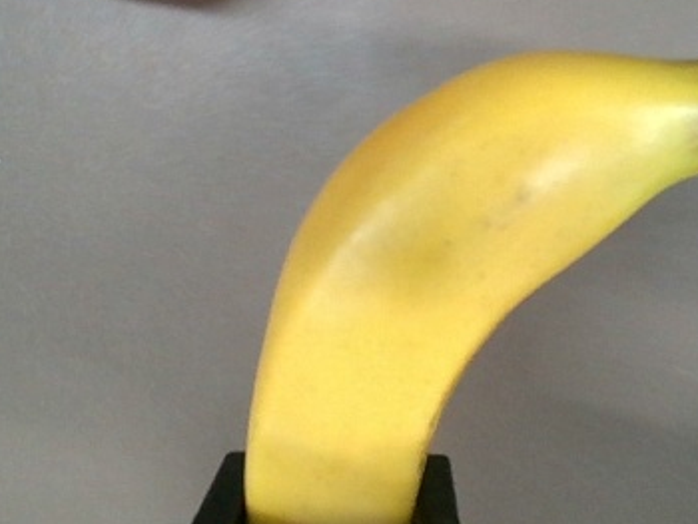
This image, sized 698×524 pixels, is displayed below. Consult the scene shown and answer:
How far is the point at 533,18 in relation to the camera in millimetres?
193

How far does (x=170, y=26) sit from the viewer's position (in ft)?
0.686

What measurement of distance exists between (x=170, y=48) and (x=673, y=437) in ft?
0.570

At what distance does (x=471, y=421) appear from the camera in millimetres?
219

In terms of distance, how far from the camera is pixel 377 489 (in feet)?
0.429

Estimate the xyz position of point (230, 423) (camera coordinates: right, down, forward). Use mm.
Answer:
(-35, 47, 231)

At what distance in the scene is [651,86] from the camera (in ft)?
0.387

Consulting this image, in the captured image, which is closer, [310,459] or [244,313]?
[310,459]

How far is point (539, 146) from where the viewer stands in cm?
11.6

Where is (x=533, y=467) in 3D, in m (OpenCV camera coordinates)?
(0.052, 0.058, 0.218)

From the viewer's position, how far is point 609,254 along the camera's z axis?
202 mm

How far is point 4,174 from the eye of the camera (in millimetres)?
228

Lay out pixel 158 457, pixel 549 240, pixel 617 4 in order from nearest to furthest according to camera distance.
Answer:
pixel 549 240
pixel 617 4
pixel 158 457

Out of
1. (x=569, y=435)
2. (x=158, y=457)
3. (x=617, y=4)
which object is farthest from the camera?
(x=158, y=457)

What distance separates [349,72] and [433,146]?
91mm

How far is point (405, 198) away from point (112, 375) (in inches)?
5.81

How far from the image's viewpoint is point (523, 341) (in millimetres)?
211

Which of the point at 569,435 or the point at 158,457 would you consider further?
the point at 158,457

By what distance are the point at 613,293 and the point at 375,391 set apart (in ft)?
0.337

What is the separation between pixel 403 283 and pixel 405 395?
0.019 meters

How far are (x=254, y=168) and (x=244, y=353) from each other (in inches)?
2.11

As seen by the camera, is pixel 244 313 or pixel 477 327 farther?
pixel 244 313

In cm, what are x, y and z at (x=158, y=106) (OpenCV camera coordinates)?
(-5.2, -4.3, 21.4)
